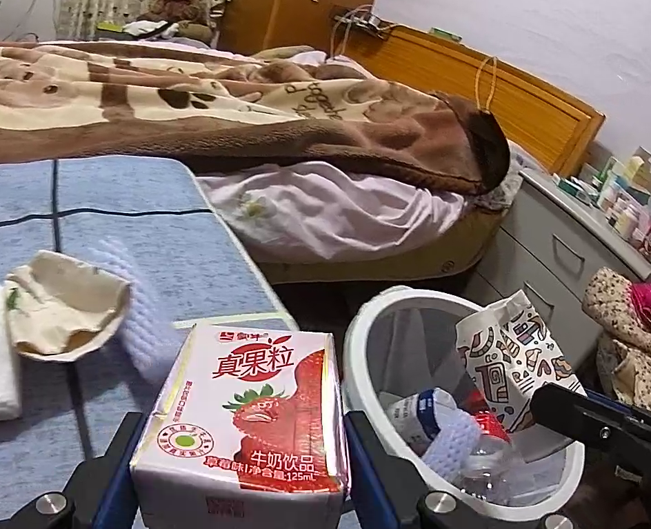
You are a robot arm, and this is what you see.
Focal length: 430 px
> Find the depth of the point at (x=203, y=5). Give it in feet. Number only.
7.3
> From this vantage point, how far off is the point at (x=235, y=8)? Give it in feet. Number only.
7.4
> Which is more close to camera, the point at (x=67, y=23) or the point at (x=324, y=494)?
point at (x=324, y=494)
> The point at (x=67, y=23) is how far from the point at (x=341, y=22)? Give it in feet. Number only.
5.3
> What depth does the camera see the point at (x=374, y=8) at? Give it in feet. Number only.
6.7
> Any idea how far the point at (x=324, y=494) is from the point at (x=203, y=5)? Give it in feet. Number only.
9.3
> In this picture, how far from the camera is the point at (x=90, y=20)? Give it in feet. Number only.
6.5
